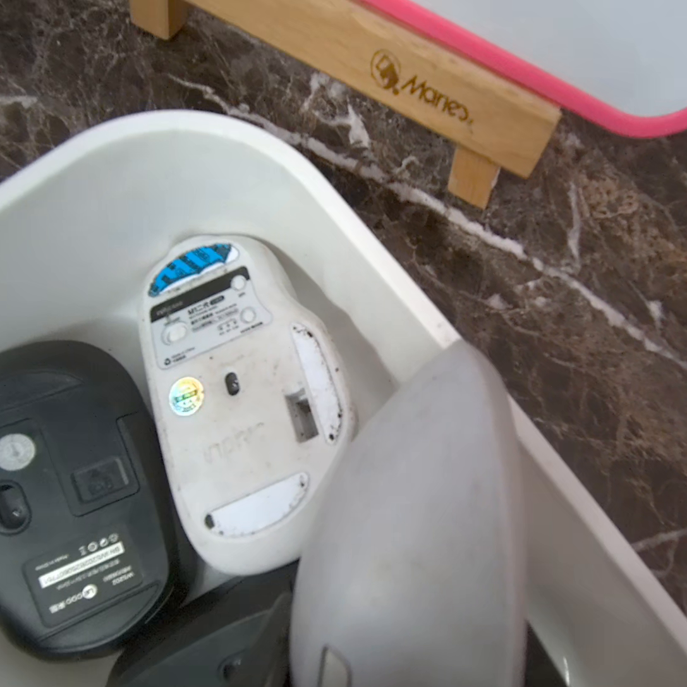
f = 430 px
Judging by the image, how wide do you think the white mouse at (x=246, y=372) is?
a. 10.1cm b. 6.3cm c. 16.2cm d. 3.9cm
b
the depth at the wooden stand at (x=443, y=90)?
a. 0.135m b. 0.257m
a
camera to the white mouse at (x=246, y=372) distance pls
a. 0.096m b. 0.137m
b
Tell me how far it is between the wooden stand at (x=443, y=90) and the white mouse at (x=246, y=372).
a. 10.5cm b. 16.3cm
a
